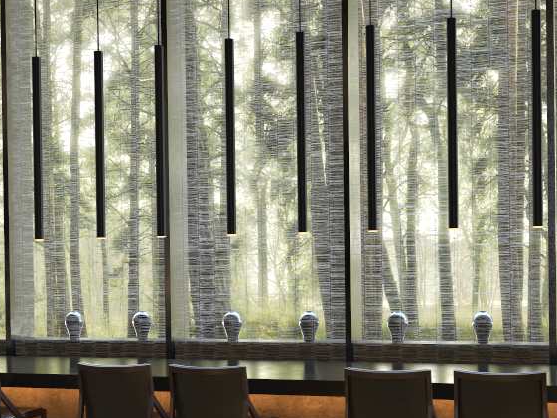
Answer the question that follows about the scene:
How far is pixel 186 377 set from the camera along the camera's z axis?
4845 mm

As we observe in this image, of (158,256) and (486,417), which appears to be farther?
(158,256)

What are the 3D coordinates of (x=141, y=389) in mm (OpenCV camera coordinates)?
(-778, 1027, 4964)

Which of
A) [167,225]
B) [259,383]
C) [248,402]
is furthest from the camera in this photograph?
[167,225]

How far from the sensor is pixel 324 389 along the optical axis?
5.04 metres

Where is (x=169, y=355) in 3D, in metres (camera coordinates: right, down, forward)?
(-0.88, 1.19, 7.06)

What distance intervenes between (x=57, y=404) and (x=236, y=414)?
5.81 ft

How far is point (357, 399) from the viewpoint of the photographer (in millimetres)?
4560

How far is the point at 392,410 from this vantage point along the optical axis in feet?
14.7

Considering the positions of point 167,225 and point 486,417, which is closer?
point 486,417

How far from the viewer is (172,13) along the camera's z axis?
288 inches

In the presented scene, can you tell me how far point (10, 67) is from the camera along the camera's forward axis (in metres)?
7.77

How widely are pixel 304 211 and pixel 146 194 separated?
16565mm

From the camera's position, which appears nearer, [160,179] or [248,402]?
[248,402]

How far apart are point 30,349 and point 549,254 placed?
172 inches

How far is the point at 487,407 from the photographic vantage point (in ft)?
14.2

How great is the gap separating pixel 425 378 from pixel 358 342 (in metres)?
2.19

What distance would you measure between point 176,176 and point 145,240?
0.59 meters

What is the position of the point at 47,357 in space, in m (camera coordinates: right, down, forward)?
(-1.78, 1.15, 6.78)

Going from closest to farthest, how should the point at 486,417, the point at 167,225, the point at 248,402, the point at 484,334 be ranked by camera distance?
1. the point at 486,417
2. the point at 248,402
3. the point at 484,334
4. the point at 167,225

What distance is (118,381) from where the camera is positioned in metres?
4.97

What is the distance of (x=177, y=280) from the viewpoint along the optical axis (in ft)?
23.7

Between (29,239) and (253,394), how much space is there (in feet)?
10.6
